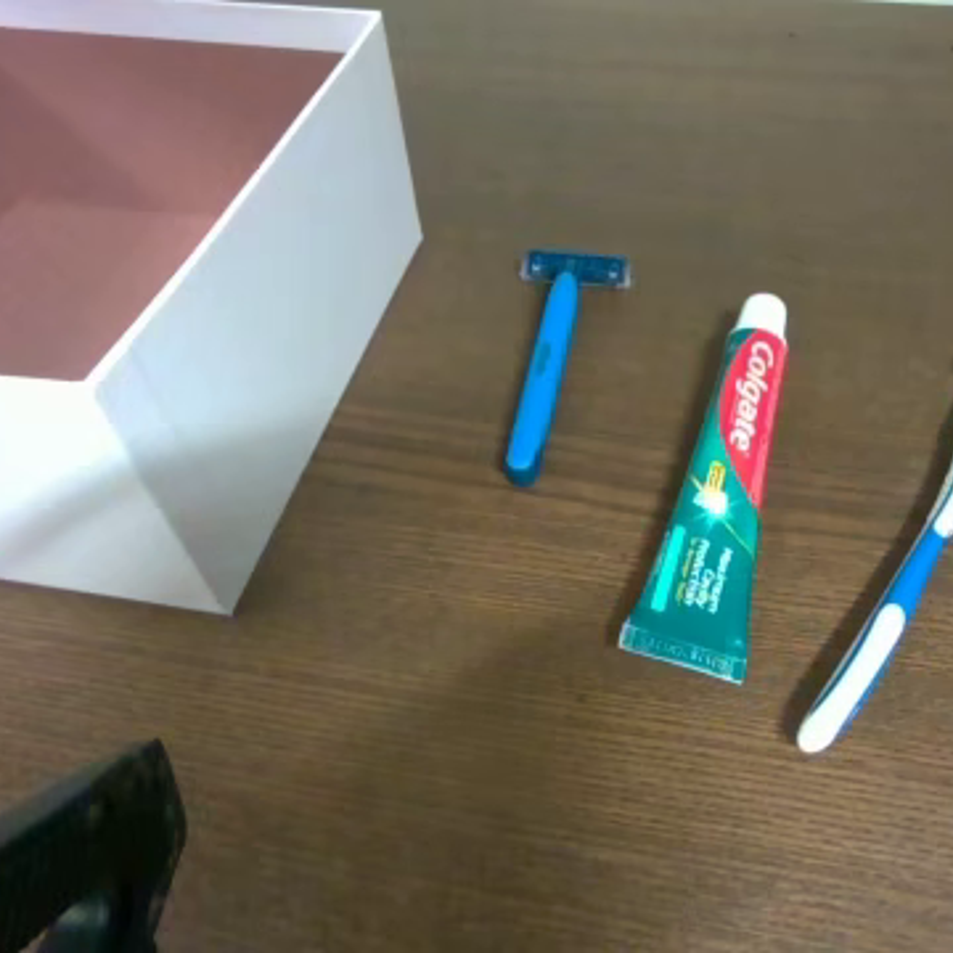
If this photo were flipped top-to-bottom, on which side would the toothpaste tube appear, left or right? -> Right.
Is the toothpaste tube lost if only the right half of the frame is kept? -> No.
